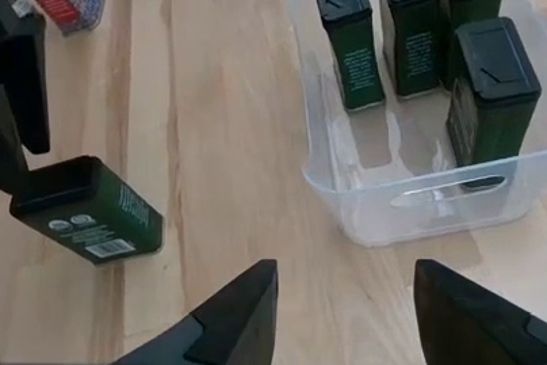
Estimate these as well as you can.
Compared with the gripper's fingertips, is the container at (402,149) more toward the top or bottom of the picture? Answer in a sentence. The container at (402,149) is closer to the top edge than the gripper's fingertips.
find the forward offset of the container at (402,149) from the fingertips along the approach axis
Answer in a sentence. Ignoring sideways offset, the container at (402,149) is ahead of the fingertips along the gripper's pointing direction by 8 inches.
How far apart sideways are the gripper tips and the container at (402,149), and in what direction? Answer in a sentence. The horizontal offset in the image from the tool tip to the container at (402,149) is 2 inches right.
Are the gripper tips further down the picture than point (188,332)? No.
